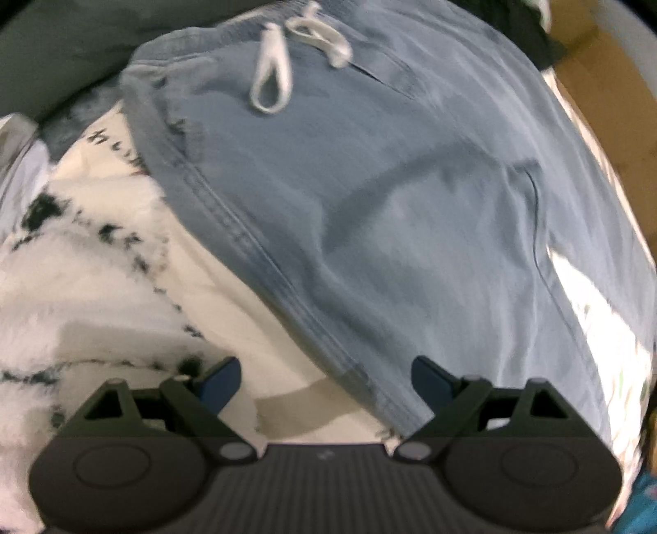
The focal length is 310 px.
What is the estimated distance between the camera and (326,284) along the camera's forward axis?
210mm

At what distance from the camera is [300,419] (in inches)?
8.20

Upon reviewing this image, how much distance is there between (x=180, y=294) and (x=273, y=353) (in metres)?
0.078

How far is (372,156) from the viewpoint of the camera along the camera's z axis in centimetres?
23.2

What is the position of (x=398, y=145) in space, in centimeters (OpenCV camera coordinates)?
(6.1, -12.0, 23.8)

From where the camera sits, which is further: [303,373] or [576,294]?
[576,294]

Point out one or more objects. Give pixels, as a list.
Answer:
- fluffy white-and-black throw [74,263]

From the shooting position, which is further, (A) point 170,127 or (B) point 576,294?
(B) point 576,294

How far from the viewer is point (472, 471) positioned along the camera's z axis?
50 mm

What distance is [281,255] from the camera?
8.06 inches

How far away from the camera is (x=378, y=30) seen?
247 mm

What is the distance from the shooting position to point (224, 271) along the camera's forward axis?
204 millimetres

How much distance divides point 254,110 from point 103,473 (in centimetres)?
25.4

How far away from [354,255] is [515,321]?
17.6cm

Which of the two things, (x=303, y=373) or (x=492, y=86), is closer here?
(x=303, y=373)

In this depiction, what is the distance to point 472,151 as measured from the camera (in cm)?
24.7

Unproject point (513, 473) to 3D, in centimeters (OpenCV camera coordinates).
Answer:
(3.9, 4.0, 4.6)

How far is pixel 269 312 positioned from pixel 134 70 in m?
0.245
